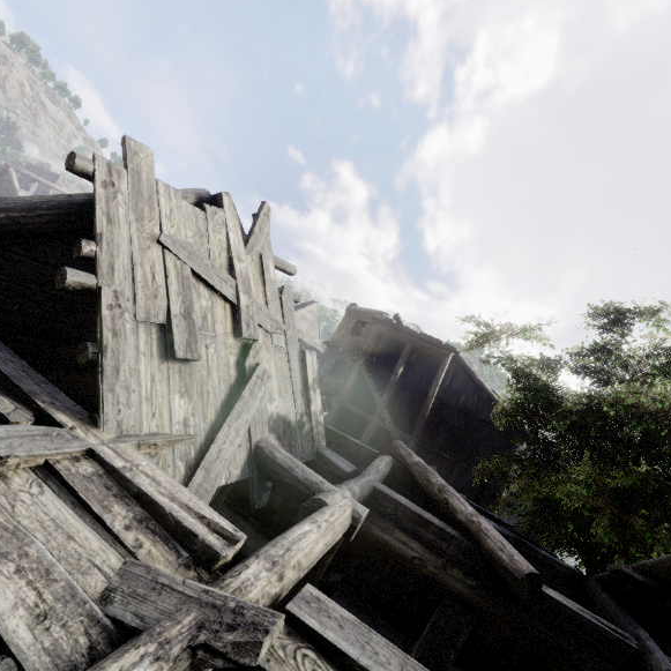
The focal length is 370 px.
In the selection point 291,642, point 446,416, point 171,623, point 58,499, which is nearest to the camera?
point 171,623

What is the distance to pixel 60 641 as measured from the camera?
1746 mm

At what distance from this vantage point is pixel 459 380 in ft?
72.5

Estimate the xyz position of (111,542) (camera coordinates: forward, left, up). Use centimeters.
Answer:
(252, 153, -142)

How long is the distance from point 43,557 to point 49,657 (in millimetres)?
621

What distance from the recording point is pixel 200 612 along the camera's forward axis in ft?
6.58

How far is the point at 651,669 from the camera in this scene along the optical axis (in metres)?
4.67

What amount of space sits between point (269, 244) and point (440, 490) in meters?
5.77

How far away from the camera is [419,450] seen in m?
21.5

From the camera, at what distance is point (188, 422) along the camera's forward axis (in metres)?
4.48

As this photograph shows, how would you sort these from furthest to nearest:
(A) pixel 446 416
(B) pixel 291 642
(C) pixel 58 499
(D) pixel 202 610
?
(A) pixel 446 416
(C) pixel 58 499
(B) pixel 291 642
(D) pixel 202 610

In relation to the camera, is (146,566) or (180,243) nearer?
(146,566)

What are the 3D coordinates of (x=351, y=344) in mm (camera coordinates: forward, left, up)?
(22568, -1016, -603)

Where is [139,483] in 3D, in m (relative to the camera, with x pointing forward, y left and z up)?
(3.04, 1.61, -1.22)

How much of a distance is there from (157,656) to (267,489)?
3.69 m

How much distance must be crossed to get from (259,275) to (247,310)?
3.15ft

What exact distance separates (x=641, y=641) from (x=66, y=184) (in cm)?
6284

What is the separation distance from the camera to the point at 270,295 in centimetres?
663

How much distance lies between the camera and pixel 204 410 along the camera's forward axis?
15.5 feet

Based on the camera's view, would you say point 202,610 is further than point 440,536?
No

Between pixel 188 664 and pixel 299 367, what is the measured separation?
16.8 ft

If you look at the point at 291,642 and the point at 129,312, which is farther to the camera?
the point at 129,312

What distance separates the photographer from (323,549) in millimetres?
3587
